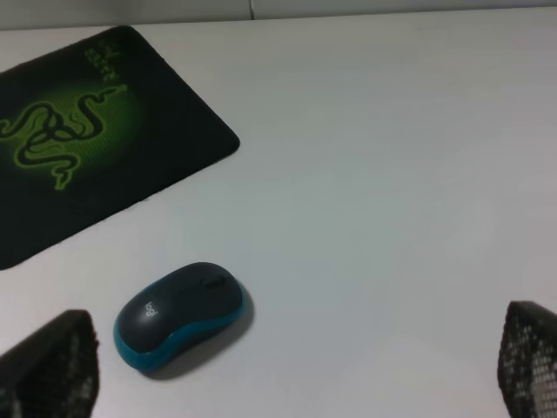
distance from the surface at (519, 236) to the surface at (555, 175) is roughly 7.9 centimetres
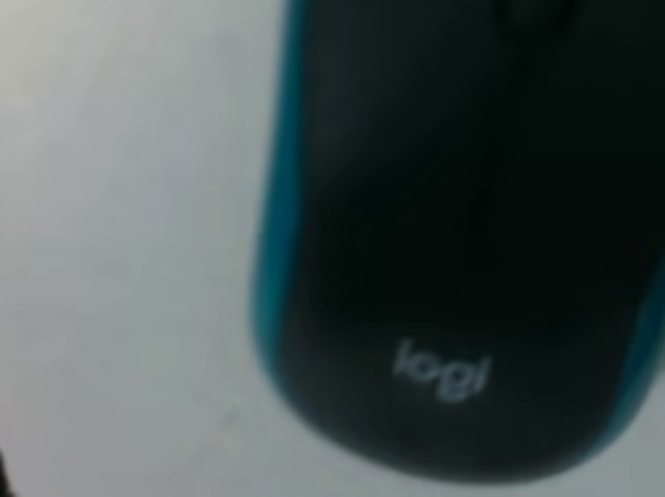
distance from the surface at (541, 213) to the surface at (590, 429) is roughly 3.2 centimetres
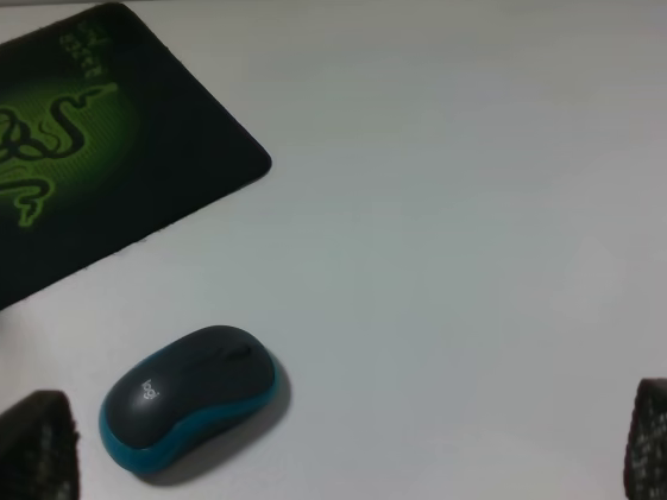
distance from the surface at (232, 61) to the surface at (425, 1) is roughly 17.8 centimetres
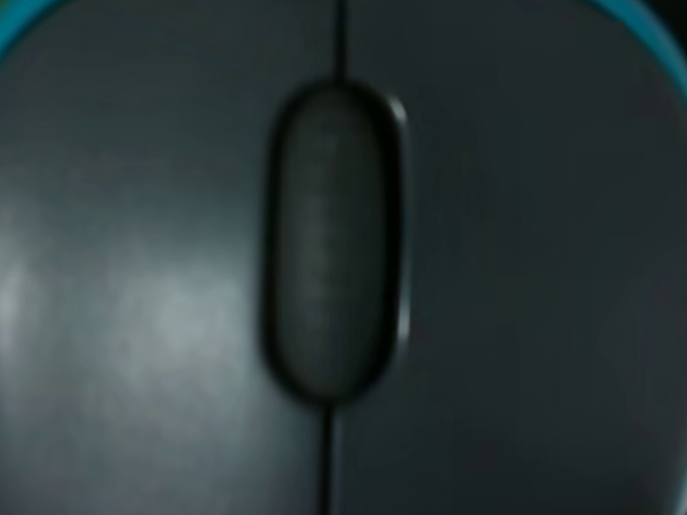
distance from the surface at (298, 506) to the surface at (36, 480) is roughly 2.0 centimetres
